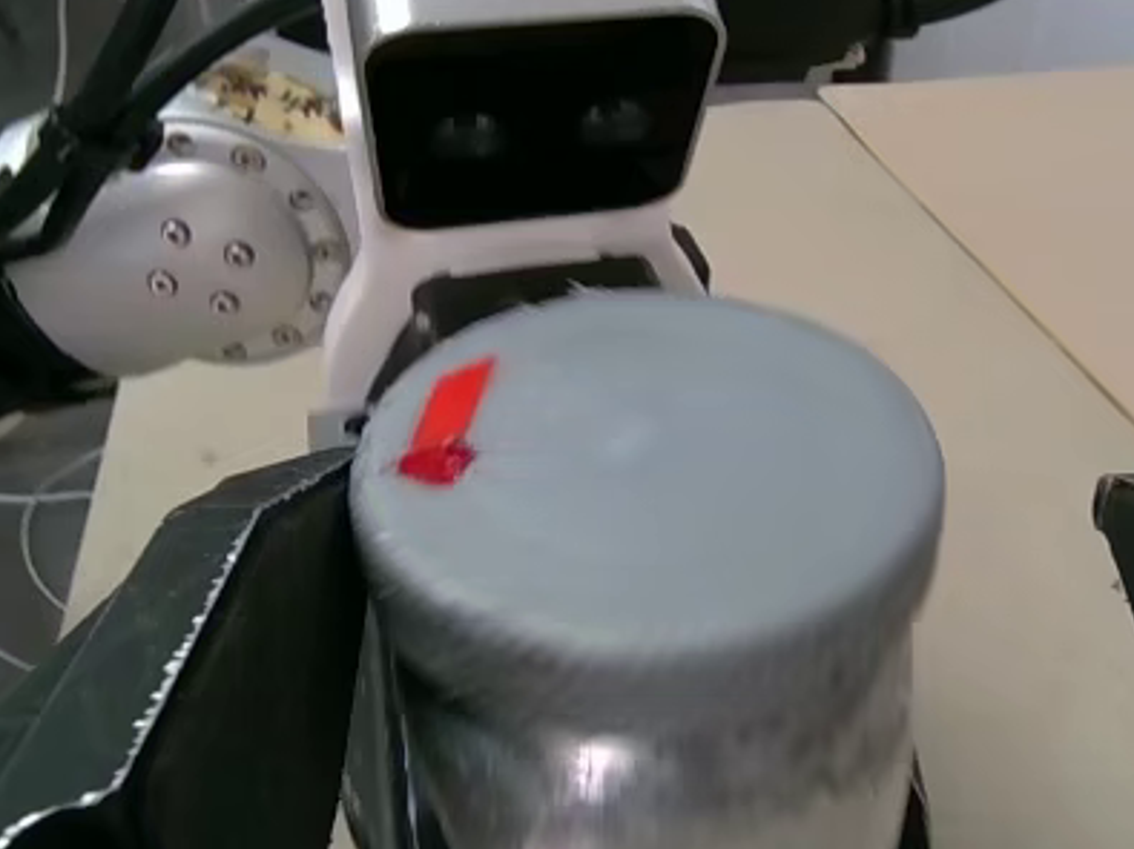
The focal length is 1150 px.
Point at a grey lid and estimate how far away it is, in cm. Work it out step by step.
Pixel: (687, 529)
Edges: (354, 513), (940, 513)
Span in the image = 940 - 354 = 586 px
Physical span ≈ 4.4 cm
Depth = focal length × physical span / span in the image = 1150 × 4.4 / 586 = 8.6 cm
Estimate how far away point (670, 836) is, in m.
0.083
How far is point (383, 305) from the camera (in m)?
0.160
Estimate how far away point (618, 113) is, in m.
0.140
